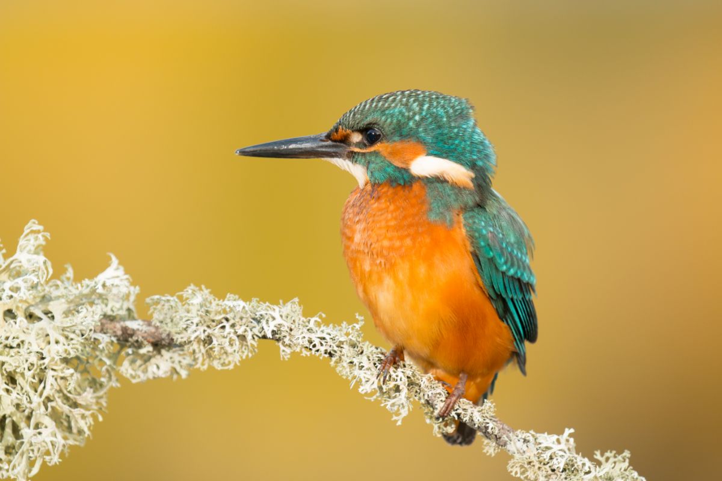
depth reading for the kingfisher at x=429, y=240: 375 mm
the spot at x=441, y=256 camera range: 374 mm
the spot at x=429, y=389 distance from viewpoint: 373 mm
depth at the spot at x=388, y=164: 383 mm
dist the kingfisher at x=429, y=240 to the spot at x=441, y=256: 7 mm
